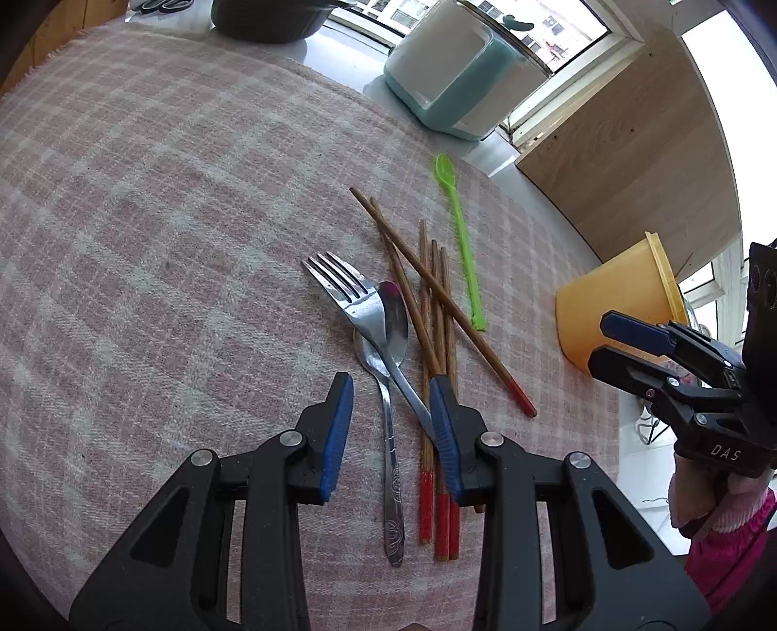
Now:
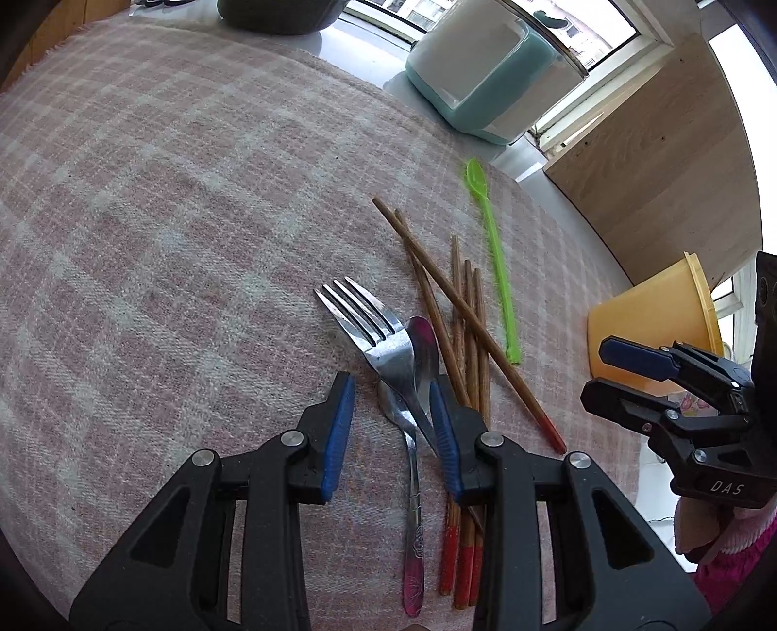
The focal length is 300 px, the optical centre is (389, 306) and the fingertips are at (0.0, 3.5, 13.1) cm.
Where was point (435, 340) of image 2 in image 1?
[404, 303]
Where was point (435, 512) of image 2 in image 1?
[410, 457]
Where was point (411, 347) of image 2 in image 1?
[382, 308]
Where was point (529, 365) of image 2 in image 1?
[495, 333]
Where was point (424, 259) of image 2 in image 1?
[395, 239]
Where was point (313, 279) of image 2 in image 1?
[300, 253]
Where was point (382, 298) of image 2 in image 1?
[359, 269]
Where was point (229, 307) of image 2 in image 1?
[232, 274]
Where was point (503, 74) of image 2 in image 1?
[470, 76]
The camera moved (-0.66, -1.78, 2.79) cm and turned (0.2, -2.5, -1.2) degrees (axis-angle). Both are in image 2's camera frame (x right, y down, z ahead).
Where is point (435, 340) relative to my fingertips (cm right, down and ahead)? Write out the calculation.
In image 1: (404, 303)
Lens distortion: small
Corrected for the turn = (404, 303) rotated by (-0.2, 2.5, 1.2) degrees = (417, 304)
Parallax in y = 304 - 340 = -36 px
Pixels from centre = 304 - 306 = -2 px
Depth = (focal length * move down - pixels from centre * move ahead) / parallax = (300 * (-1.78) - (-2) * 2.79) / (-36) = (-534 - (-5.58)) / (-36) = -528.42 / (-36) = 14.7 cm
Right of the camera = (x - centre x) * depth / focal length = (435 - 389) * 14.7 / 300 = 2.3 cm
Down from the camera = (y - centre y) * depth / focal length = (340 - 306) * 14.7 / 300 = 1.7 cm
From the fingertips = (right, down, depth) - fingertips = (2.3, 1.7, 14.7) - (0.0, 3.5, 13.1) = (2.3, -1.8, 1.6) cm
Is that point where the fingertips would close? no
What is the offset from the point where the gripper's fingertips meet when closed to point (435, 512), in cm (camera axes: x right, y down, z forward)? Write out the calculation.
In image 1: (410, 457)
Lens distortion: too large to triangulate
Depth by eye ~ 12.4 cm
Right of the camera ~ 2.3 cm
Down from the camera ~ 10.4 cm
From the fingertips = (right, down, depth) - fingertips = (2.3, 10.4, 12.4) - (0.0, 3.5, 13.1) = (2.3, 6.9, -0.7) cm
Is that point where the fingertips would close? no
